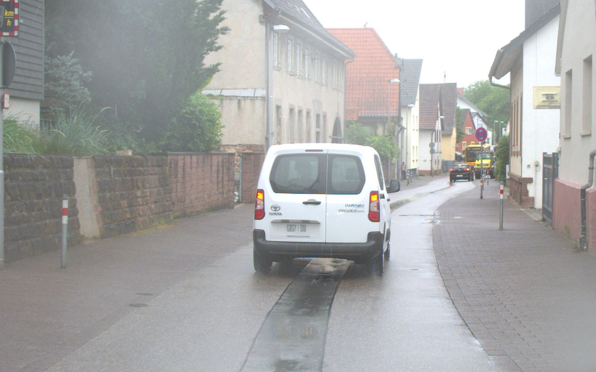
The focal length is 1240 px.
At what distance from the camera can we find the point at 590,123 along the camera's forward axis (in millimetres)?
23095

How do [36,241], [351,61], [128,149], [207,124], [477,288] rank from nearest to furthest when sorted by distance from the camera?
[477,288]
[36,241]
[128,149]
[207,124]
[351,61]

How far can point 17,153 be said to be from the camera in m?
17.1

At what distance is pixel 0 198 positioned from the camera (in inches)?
631

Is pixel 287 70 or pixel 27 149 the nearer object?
pixel 27 149

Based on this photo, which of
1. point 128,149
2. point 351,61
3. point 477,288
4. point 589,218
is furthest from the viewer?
point 351,61

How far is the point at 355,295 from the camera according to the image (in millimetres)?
14505

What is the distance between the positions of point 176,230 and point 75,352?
14.5m

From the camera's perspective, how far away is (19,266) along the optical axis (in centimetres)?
1592

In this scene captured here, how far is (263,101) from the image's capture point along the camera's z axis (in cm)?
4550

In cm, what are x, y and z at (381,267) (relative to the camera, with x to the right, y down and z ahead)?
(109, 105, 1611)

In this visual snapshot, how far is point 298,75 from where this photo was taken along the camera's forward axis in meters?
49.8

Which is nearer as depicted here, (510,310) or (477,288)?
(510,310)

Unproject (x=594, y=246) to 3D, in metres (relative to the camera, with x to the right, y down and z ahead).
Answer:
(4.80, 0.97, 20.00)

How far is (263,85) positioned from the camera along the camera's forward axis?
45.7 m

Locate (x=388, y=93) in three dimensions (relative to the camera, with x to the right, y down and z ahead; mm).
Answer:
(5677, -5774, 77288)

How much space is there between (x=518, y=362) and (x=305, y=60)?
42239mm

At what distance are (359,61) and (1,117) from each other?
48.4 metres

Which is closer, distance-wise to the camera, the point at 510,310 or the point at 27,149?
the point at 510,310

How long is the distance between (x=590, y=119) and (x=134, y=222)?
8.61 meters

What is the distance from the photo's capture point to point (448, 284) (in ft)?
52.2

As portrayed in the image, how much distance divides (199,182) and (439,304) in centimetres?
1611

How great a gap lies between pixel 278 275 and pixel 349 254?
1185 millimetres
